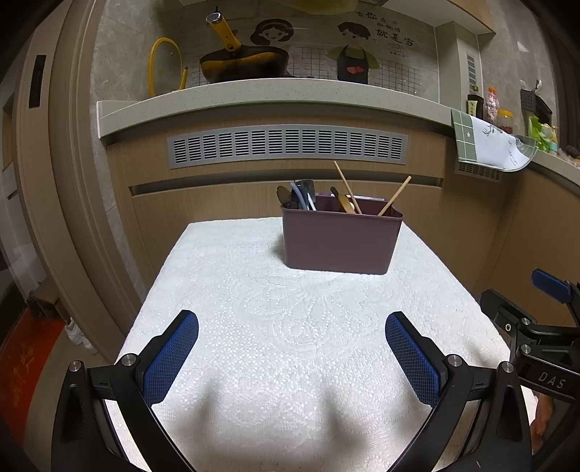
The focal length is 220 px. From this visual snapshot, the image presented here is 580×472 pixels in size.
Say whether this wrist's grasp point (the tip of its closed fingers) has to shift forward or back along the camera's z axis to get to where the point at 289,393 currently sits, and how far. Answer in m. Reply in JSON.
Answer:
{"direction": "forward", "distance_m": 0.056}

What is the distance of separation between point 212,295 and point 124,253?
42.2cm

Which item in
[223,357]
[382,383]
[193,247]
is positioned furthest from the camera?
[193,247]

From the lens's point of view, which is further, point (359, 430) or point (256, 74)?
point (256, 74)

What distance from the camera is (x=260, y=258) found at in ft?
1.290

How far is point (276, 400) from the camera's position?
0.588ft

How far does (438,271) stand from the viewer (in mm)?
351

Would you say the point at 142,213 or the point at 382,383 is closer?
the point at 382,383

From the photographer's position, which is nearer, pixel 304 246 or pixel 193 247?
pixel 304 246

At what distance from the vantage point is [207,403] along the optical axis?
0.168 meters

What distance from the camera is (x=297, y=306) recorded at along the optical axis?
0.294 m

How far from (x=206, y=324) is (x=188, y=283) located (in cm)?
9.7

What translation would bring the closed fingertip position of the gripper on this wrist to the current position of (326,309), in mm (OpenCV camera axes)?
(48, 51, 159)

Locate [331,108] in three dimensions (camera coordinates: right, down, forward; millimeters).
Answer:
(90, -305, 424)

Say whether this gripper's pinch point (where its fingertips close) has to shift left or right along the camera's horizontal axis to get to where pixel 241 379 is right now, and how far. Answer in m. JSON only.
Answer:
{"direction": "left", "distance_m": 0.051}

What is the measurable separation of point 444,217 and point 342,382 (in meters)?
0.624

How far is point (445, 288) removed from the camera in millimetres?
308

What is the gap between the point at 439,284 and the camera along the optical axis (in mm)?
319

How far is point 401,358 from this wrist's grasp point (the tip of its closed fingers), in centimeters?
7.1

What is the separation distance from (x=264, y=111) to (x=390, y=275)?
0.415 metres

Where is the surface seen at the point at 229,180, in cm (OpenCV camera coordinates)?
(-14.6, -15.4, 50.0)

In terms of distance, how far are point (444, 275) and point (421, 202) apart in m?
0.290

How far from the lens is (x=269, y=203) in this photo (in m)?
0.529

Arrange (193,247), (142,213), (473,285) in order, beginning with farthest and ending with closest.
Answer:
(473,285) → (142,213) → (193,247)

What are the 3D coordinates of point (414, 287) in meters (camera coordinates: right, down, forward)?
(0.202, 0.068, 0.320)

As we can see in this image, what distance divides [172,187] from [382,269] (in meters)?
0.509

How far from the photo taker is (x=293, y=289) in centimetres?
32.4
